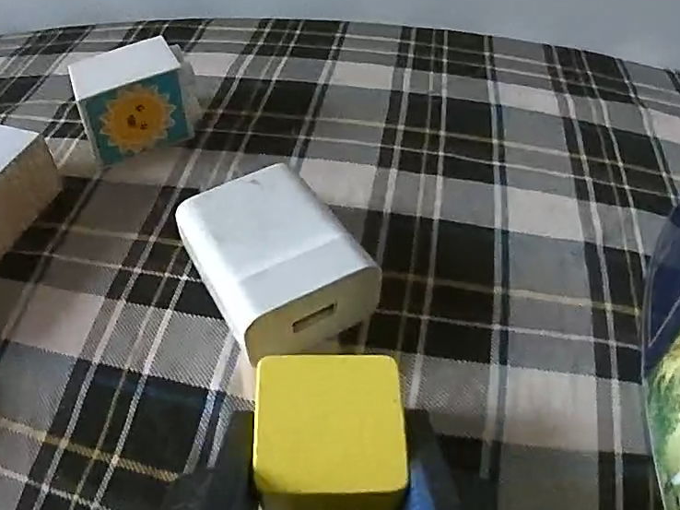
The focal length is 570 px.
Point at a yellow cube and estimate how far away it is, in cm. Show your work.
Position in the image: (329, 460)
Edge pixels: (254, 440), (404, 440)
Size in the image = 404 − 254 = 150 px
Physical size ≈ 2.8 cm
Depth = focal length × physical size / size in the image = 570 × 2.8 / 150 = 10.6 cm
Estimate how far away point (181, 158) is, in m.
0.19
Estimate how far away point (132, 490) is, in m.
0.12
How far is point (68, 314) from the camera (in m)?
0.15
